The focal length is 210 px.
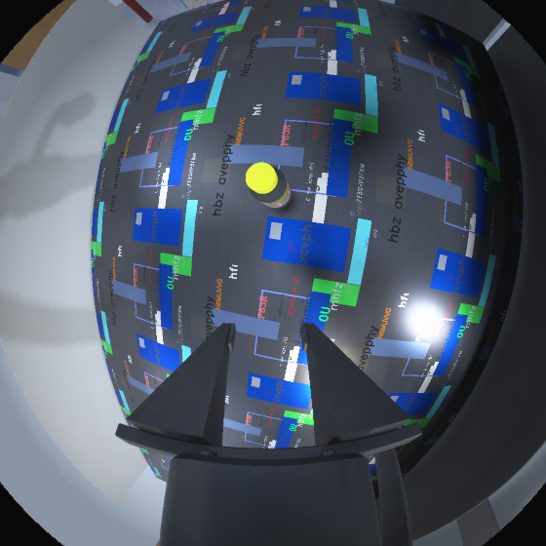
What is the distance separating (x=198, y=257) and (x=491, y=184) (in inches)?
20.64

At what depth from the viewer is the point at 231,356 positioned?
1.124 feet

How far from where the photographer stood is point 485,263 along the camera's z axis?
23.3 centimetres

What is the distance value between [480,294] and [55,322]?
91.5cm

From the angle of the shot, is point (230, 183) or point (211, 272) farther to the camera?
point (211, 272)

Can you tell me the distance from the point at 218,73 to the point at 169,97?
109mm

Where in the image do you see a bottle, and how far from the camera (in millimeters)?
(268, 185), 193 millimeters

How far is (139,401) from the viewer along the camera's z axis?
436 mm

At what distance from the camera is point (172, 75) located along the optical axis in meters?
0.272

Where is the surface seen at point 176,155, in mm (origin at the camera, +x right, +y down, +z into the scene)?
(-163, -199, 300)

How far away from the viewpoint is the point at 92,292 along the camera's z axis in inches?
18.02

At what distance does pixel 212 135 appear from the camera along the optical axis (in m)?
0.284

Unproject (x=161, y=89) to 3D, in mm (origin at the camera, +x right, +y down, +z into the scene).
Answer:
(-230, -379, 281)

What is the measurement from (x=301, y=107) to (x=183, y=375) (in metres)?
0.349

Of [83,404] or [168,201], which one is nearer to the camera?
[168,201]

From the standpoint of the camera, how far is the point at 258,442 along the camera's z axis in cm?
37.7

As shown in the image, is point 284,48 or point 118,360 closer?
point 284,48

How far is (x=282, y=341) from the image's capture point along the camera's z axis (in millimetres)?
320
